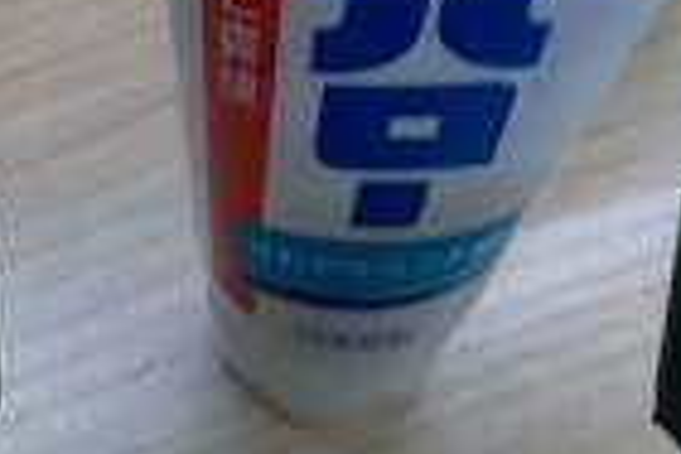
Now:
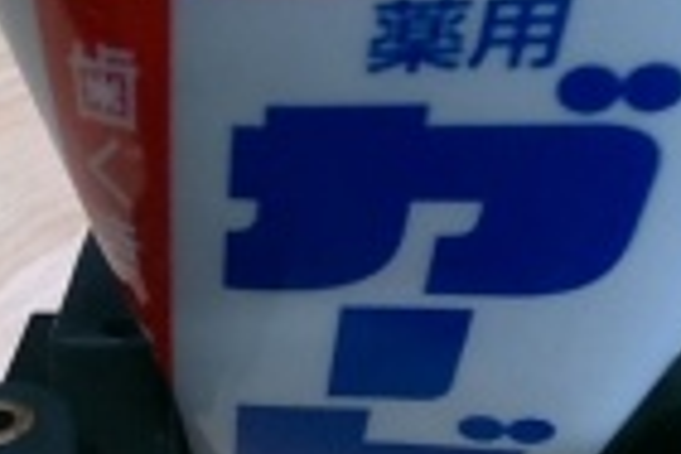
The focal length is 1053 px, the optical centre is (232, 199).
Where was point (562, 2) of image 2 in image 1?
moved
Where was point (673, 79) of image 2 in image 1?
moved
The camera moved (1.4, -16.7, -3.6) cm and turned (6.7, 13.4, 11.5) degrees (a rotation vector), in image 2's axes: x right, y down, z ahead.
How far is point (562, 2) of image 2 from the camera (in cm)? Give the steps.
In image 1: it moved, so can't triangulate
Depth ≈ 4.6 cm
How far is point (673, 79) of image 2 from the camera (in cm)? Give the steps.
In image 1: it moved, so can't triangulate
Depth ≈ 4.8 cm
